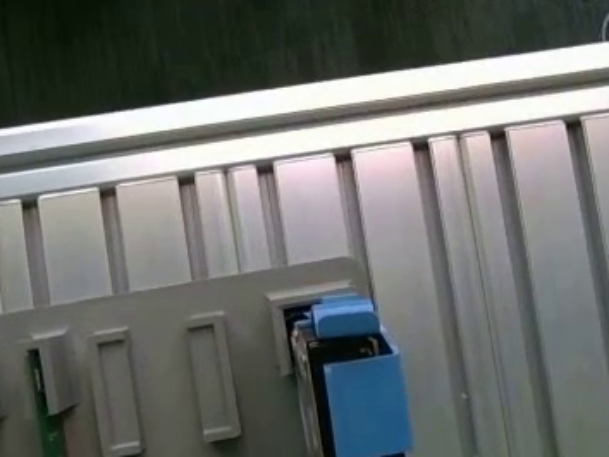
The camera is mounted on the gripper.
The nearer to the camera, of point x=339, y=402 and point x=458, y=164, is point x=339, y=402.
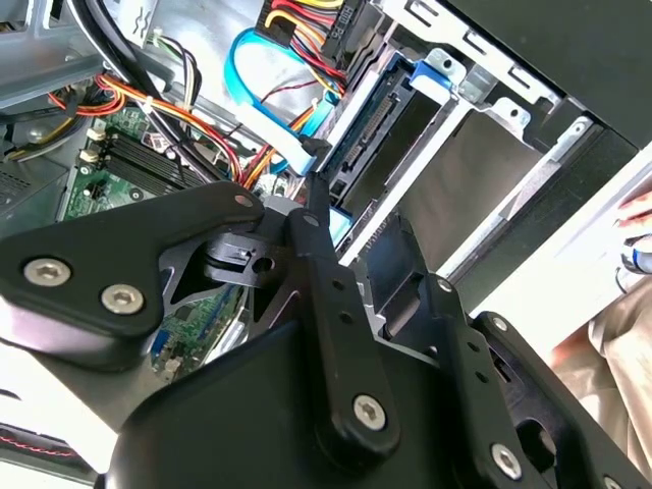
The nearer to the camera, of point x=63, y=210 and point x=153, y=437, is point x=153, y=437.
